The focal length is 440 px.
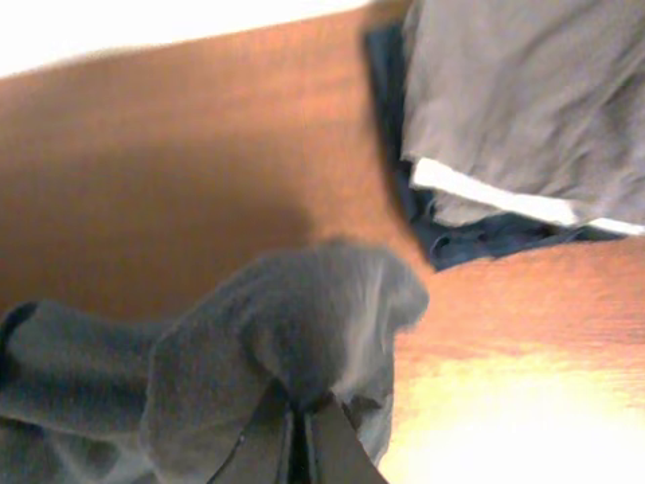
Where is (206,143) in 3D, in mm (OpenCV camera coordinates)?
(-140, -118, 516)

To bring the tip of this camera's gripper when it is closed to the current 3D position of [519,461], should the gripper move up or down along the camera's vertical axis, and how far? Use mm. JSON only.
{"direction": "down", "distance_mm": 166}

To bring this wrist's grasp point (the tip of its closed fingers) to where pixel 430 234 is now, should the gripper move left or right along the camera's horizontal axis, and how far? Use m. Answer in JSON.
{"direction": "right", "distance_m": 0.107}

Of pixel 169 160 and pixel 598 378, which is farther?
pixel 169 160

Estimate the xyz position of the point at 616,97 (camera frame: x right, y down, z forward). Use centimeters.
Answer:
(25.3, -12.5, 38.9)

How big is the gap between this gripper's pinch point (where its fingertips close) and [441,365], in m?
0.368

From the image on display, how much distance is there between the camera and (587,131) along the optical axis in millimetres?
389

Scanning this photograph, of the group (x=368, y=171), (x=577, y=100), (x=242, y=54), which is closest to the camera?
(x=577, y=100)

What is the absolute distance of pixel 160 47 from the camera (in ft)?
1.816

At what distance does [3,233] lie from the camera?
1.712 ft

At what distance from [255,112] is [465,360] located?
1.173 feet

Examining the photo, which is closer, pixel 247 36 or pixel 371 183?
pixel 371 183

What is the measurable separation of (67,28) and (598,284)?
0.662 metres

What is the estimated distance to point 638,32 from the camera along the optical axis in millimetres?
383

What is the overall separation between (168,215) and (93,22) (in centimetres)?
25.8

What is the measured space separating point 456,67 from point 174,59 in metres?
0.352

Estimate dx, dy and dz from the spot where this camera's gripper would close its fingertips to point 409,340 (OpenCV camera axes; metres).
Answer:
(0.091, 0.064, 0.345)

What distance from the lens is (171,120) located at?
528mm

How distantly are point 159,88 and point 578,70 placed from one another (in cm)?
45.9

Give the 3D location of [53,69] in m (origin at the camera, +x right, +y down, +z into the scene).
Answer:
(-0.367, -0.235, 0.568)

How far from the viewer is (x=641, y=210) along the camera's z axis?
1.283 feet

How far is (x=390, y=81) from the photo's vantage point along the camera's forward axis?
0.466m

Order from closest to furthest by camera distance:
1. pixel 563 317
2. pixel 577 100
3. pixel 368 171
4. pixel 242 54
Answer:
pixel 577 100
pixel 563 317
pixel 368 171
pixel 242 54

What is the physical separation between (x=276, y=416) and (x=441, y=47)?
409 mm

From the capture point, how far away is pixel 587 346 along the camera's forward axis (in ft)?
1.380

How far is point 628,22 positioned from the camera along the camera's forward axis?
0.385 metres
